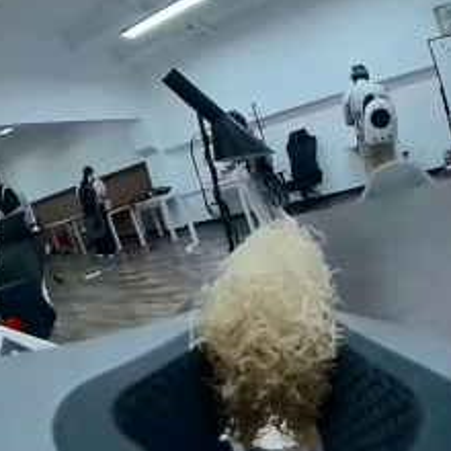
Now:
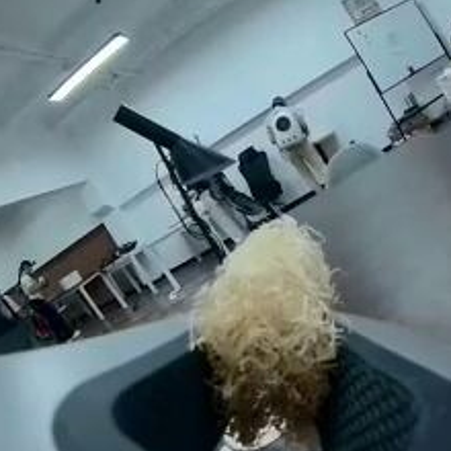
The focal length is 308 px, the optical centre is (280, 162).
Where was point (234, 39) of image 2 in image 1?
[315, 19]
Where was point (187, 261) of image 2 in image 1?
[211, 220]
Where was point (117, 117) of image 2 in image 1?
[167, 80]
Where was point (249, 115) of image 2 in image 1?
[312, 97]
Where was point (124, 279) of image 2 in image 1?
[149, 219]
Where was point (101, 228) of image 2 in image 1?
[142, 166]
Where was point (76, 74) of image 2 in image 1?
[153, 17]
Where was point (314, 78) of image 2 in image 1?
[387, 78]
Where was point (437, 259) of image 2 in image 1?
[439, 329]
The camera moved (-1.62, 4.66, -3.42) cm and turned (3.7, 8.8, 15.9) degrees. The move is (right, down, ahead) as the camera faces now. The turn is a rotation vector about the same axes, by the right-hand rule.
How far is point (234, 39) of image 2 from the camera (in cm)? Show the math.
Same point in image 1: (315, 19)
Lens distortion: too large to triangulate
Depth ≈ 433.4 cm
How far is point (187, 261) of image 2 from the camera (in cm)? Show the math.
Same point in image 1: (211, 220)
Lens distortion: too large to triangulate
Depth ≈ 484.0 cm
